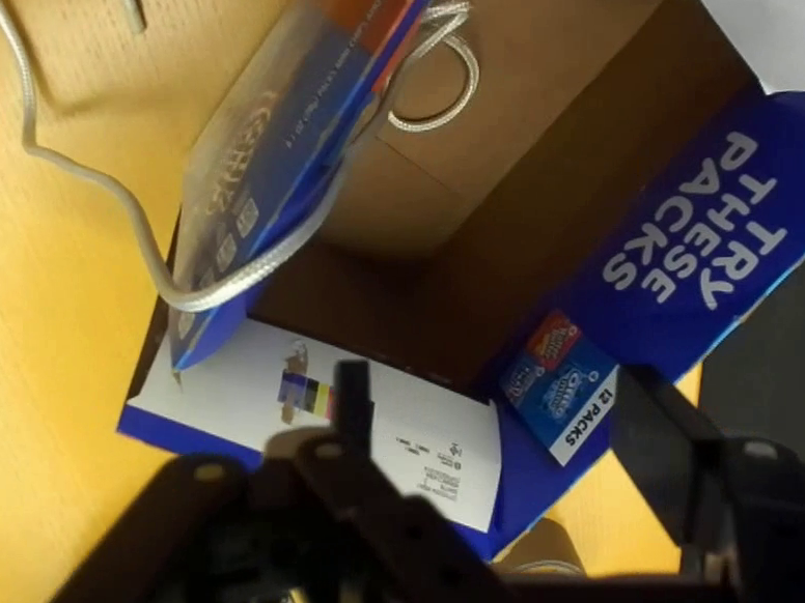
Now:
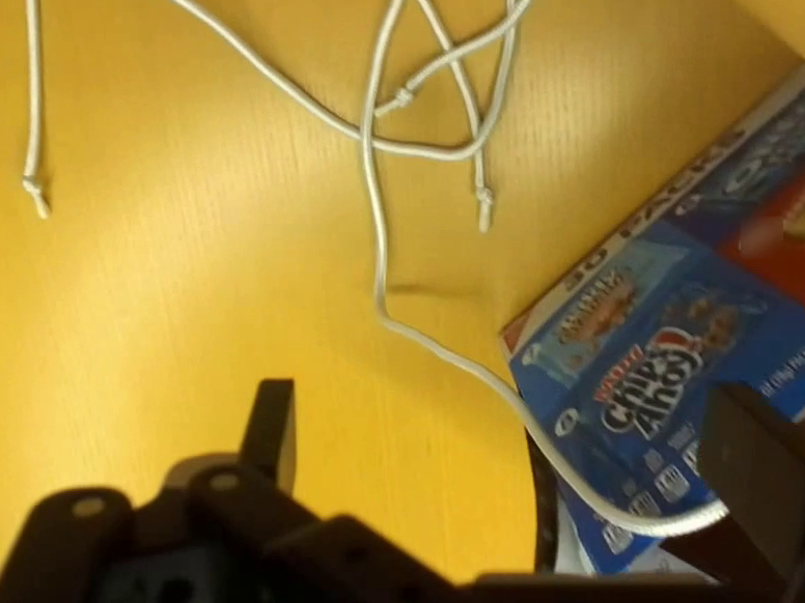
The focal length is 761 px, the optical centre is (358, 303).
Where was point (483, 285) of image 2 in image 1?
[156, 96]
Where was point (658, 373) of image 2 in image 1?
[245, 142]
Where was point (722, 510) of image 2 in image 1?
[243, 264]
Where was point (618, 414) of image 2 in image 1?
[215, 196]
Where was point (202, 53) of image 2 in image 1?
out of view
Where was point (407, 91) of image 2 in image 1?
out of view
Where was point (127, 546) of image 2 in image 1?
on the gripper
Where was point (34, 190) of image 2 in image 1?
out of view
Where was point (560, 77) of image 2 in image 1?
out of view
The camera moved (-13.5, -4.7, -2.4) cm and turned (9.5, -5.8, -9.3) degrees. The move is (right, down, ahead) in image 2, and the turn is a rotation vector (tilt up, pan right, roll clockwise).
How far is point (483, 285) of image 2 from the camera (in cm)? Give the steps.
In image 1: (156, 96)
Lens distortion: small
Corrected for the turn = (156, 96) rotated by (-9.5, 5.8, 9.3) degrees = (266, 207)
Disparity in x = 266 - 483 = -217 px
Pixels from centre = 266 - 358 = -92 px
Depth = (focal length * move right - pixels from centre * move ahead) / disparity = (761 * (-13.5) - (-92) * (-2.4)) / (-217) = (-10273.5 - 220.8) / (-217) = -10494.3 / (-217) = 48.4 cm
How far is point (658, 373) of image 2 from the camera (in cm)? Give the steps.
In image 1: (245, 142)
Lens distortion: small
Corrected for the turn = (245, 142) rotated by (-9.5, 5.8, 9.3) degrees = (341, 261)
Disparity in x = 341 - 658 = -317 px
Pixels from centre = 341 - 358 = -17 px
Depth = (focal length * move right - pixels from centre * move ahead) / disparity = (761 * (-13.5) - (-17) * (-2.4)) / (-317) = (-10273.5 - 40.8) / (-317) = -10314.3 / (-317) = 32.5 cm
